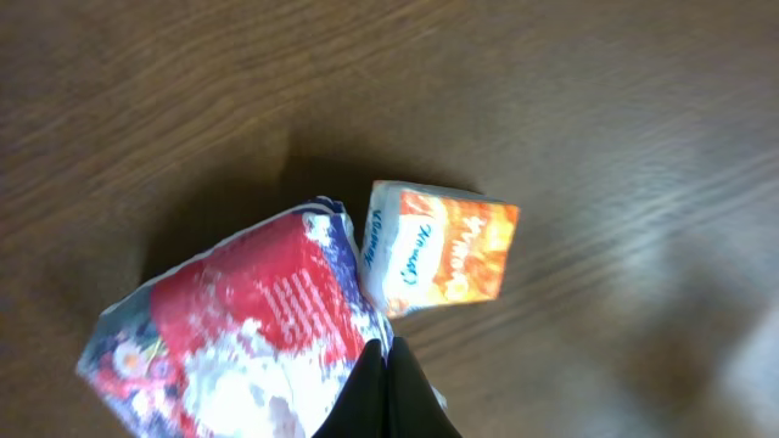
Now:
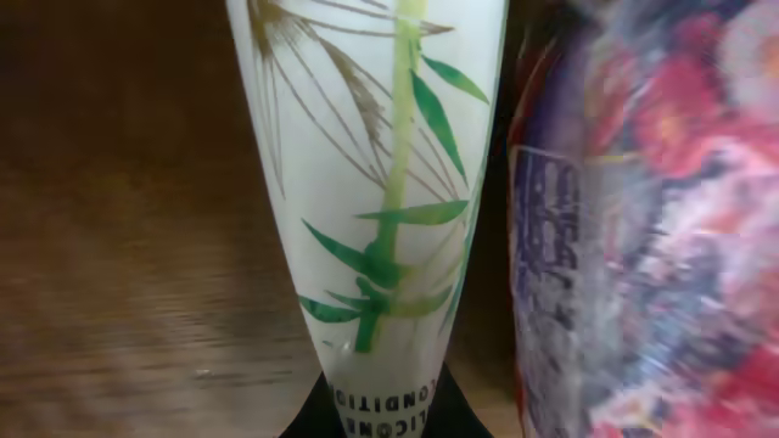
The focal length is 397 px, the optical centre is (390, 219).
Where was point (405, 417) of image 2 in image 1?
moved
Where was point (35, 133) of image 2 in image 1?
out of view
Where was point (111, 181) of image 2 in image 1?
out of view
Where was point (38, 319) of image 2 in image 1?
out of view
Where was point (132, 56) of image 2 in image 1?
out of view
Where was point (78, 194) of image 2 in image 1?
out of view
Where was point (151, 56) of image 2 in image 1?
out of view
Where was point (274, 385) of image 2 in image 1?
out of view
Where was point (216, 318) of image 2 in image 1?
out of view
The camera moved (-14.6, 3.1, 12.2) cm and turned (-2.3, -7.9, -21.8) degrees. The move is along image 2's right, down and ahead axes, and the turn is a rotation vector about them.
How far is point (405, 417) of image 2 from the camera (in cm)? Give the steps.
Same point in image 1: it moved, so can't triangulate
Estimated depth ~ 6.7 cm
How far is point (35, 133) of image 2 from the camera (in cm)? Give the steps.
Same point in image 1: out of view, so can't triangulate
Estimated depth ~ 13.2 cm
